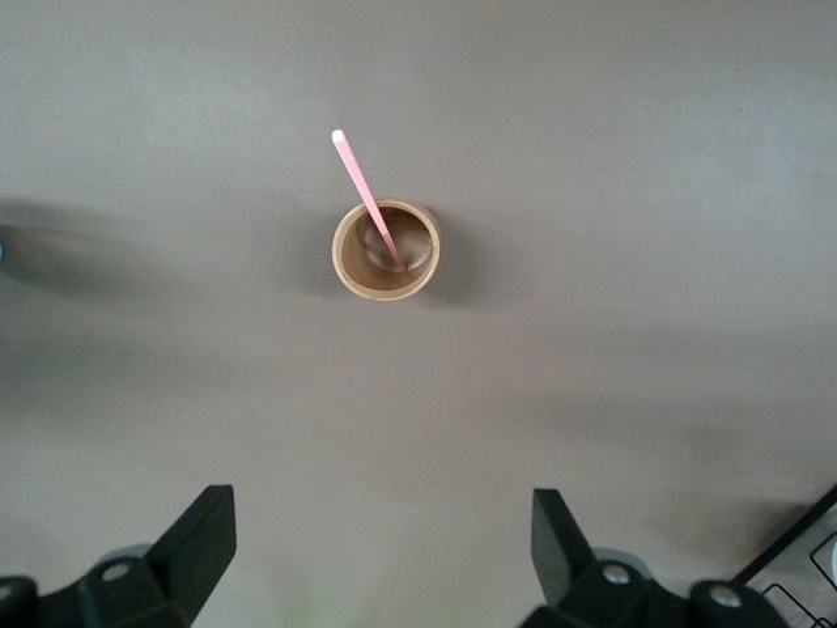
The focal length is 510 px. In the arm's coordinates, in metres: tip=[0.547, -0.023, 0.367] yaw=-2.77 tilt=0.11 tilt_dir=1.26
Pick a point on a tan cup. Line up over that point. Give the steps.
Tan cup: pixel (364, 264)
Going straight down, the gripper lands at: (432, 302)
Error right in the picture ~ -0.062 m
Error up in the picture ~ 0.045 m
Picture right, in the arm's axes = (cos(yaw), sin(yaw)) = (cos(-2.77), sin(-2.77)) = (-0.932, -0.363)
Picture up, in the arm's axes = (-sin(yaw), cos(yaw)) = (0.363, -0.932)
Move = error right * picture right + error up * picture up = -0.062 * (-0.932, -0.363) + 0.045 * (0.363, -0.932) = (0.074, -0.019) m
Goal = tip + move = (0.547, -0.023) + (0.074, -0.019) = (0.621, -0.042) m
Length of the move = sqrt(0.074**2 + (-0.019)**2) = 0.076 m
Lined up before the move (within 0.02 m)? 0.076 >= 0.02, so no
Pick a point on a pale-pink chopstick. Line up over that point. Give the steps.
Pale-pink chopstick: pixel (338, 136)
Going straight down, the gripper lands at: (432, 302)
Error right in the picture ~ -0.047 m
Error up in the picture ~ 0.136 m
Picture right, in the arm's axes = (cos(yaw), sin(yaw)) = (cos(-2.77), sin(-2.77)) = (-0.932, -0.363)
Picture up, in the arm's axes = (-sin(yaw), cos(yaw)) = (0.363, -0.932)
Move = error right * picture right + error up * picture up = -0.047 * (-0.932, -0.363) + 0.136 * (0.363, -0.932) = (0.093, -0.110) m
Goal = tip + move = (0.547, -0.023) + (0.093, -0.110) = (0.640, -0.133) m
Length of the move = sqrt(0.093**2 + (-0.110)**2) = 0.144 m
Lined up before the move (within 0.02 m)? 0.144 >= 0.02, so no
